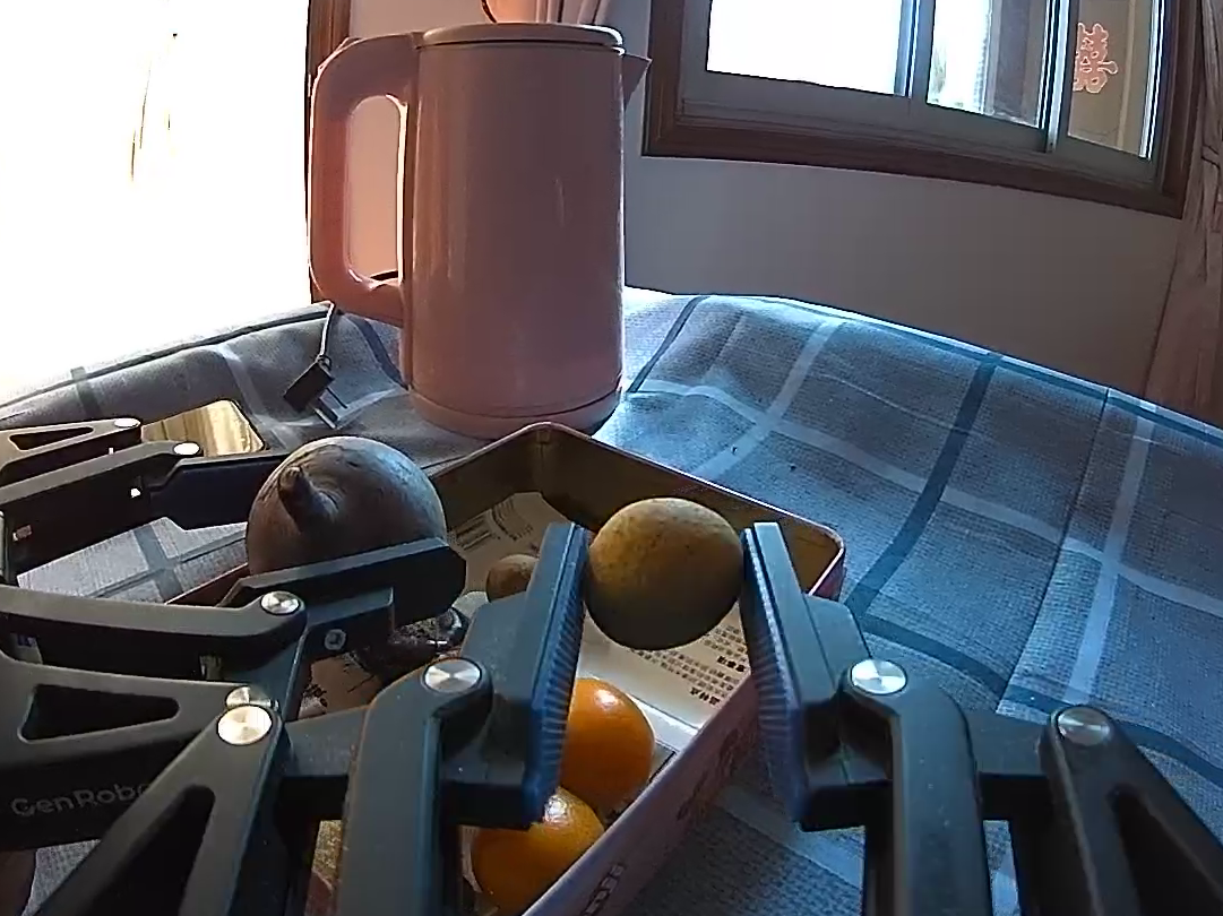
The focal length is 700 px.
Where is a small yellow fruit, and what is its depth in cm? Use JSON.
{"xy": [663, 572], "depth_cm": 10.4}
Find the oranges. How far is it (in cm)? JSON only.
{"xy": [610, 728], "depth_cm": 17.2}
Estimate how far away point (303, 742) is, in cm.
6.8
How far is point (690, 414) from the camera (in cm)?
40.5
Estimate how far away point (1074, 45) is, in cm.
144.3
